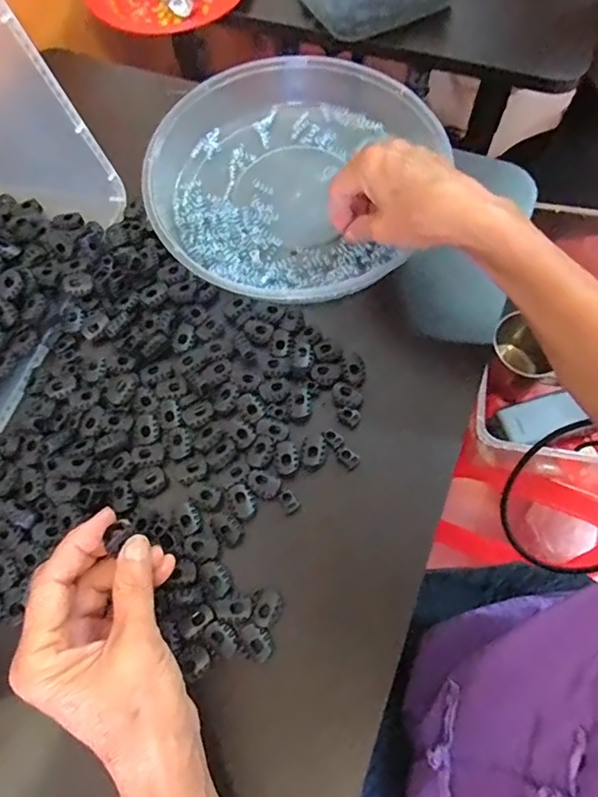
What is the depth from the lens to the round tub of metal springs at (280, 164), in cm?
43.0
